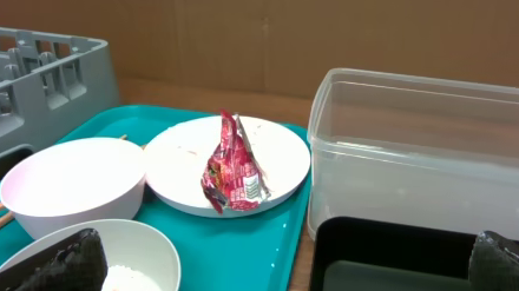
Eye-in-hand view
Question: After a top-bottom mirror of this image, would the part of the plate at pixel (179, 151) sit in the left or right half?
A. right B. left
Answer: B. left

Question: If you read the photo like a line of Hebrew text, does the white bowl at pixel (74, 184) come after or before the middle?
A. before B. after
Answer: B. after

